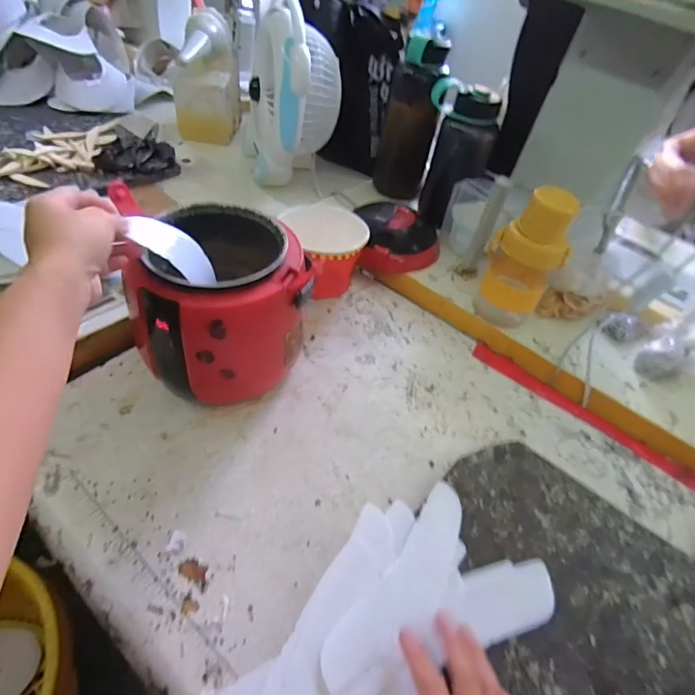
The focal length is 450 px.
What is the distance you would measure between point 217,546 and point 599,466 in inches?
16.68

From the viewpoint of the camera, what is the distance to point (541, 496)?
1.493ft

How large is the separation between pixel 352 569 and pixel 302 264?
28.8 centimetres

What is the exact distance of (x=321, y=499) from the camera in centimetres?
44.5

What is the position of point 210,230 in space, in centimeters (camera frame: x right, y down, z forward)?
(-15.8, -13.6, 51.8)

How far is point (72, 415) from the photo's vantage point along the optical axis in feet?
1.577

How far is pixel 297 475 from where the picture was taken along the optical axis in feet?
1.515

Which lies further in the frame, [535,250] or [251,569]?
[535,250]

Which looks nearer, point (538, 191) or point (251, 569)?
point (251, 569)

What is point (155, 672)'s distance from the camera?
34.3 cm

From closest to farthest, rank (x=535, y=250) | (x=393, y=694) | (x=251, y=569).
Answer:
(x=393, y=694) < (x=251, y=569) < (x=535, y=250)

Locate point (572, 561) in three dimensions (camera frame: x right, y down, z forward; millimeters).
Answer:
(209, 199, 415)

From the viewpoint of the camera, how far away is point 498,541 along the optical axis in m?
0.417

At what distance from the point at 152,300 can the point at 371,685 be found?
35.8cm

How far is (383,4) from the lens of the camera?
2.910 ft

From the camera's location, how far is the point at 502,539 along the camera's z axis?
419 mm

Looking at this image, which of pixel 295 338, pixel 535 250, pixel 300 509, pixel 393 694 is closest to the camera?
pixel 393 694

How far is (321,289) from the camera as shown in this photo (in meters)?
0.609

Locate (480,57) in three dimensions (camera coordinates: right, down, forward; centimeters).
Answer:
(62.2, -135.2, 208.3)

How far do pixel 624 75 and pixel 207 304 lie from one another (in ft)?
2.195

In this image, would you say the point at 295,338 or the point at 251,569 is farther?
the point at 295,338

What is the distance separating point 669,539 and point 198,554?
0.474m

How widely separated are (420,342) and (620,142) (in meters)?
0.406
